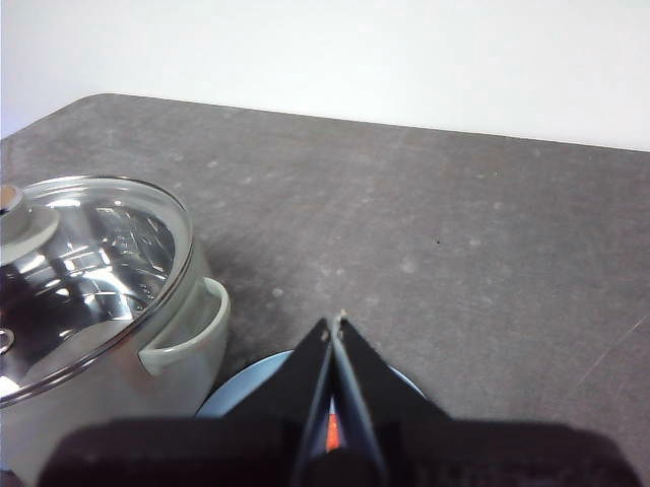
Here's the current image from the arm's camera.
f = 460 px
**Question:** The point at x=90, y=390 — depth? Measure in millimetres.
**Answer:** The distance between the lens and the point at x=90, y=390 is 270 mm.

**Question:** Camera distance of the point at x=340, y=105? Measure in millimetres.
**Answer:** The point at x=340, y=105 has a depth from the camera of 793 mm.

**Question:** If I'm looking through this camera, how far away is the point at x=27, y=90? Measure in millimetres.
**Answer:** The point at x=27, y=90 is at a depth of 1021 mm.

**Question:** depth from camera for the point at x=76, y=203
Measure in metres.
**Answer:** Looking through the camera, the point at x=76, y=203 is about 0.404 m away.

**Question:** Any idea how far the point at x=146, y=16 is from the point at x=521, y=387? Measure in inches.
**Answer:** The vector from the point at x=146, y=16 to the point at x=521, y=387 has a length of 33.1 in.

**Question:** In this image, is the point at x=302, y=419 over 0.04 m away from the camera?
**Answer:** yes

